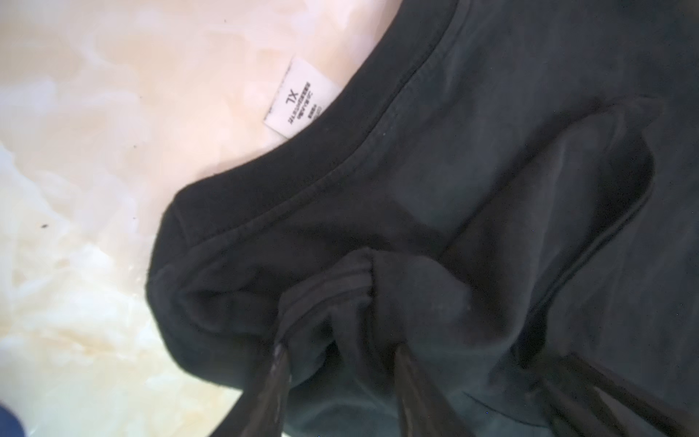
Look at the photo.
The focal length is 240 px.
In image coordinates, is the white tag near (307, 91) located right or left of the black garment near (474, 216)?
left
With respect to the picture, does the black garment near (474, 216) head down or up to reach the white tag near (307, 91)?
up
